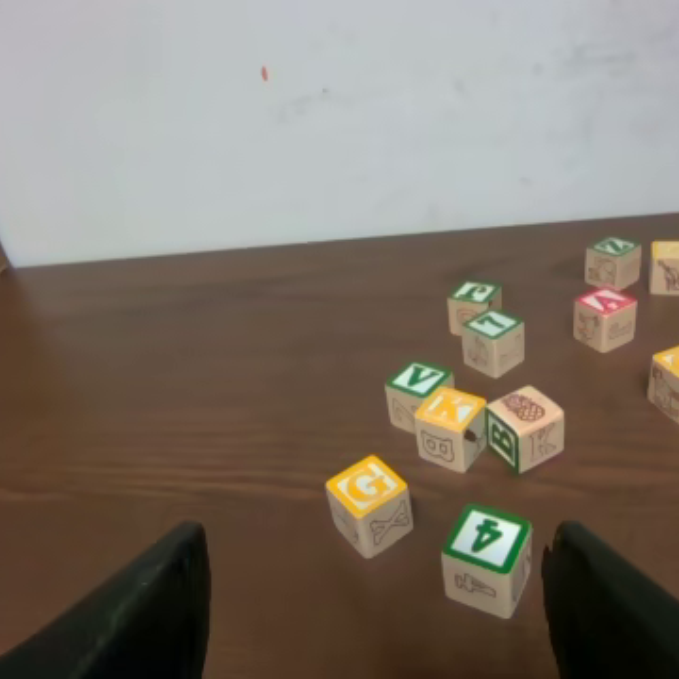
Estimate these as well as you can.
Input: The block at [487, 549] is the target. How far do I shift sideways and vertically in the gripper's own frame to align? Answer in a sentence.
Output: In the end effector's frame, pointing the fingers straight at the block at [487, 549] calls for a shift of 4.8 cm right and 11.7 cm down.
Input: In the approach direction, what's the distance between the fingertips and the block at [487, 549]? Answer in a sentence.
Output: Along the gripper's pointing direction, the block at [487, 549] lies ahead of the fingertips by 11.8 cm.
